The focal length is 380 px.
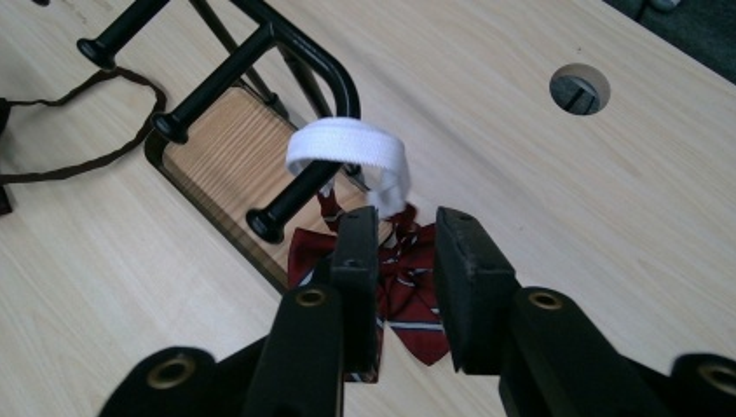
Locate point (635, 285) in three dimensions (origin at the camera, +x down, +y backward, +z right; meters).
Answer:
(0.058, -0.282, 0.200)

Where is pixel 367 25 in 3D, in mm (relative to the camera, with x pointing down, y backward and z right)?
(-169, -349, -1)

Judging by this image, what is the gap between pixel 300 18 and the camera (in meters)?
0.36

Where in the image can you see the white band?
(353, 147)

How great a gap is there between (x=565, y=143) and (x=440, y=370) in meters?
0.21

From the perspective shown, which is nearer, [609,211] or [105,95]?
[609,211]

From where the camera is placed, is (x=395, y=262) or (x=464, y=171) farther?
(x=464, y=171)

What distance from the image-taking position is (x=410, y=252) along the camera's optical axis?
10.50 inches

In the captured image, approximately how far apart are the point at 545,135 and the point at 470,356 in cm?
28.4

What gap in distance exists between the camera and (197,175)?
1.034 feet

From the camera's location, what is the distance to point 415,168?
315 millimetres

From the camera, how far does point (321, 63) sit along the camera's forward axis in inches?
4.78

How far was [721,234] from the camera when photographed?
28.6 centimetres

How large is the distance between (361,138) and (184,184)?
9.97 inches

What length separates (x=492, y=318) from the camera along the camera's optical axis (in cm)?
7.5

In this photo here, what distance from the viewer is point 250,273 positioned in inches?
11.88

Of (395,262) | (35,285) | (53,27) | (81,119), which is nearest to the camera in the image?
(395,262)

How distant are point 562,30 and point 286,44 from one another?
1.016 feet
